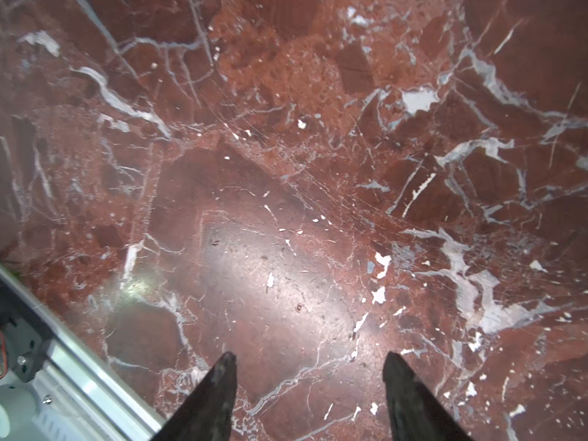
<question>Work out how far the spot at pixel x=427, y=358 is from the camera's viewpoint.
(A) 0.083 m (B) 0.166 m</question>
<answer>B</answer>
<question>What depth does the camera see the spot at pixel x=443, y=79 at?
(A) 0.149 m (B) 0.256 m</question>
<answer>A</answer>
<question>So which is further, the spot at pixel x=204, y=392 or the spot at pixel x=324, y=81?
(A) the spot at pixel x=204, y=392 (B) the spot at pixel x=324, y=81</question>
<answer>B</answer>
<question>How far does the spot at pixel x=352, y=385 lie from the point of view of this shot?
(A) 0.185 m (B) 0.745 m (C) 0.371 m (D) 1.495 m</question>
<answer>A</answer>
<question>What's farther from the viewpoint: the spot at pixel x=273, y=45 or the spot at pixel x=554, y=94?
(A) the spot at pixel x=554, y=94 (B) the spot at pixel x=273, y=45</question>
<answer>B</answer>
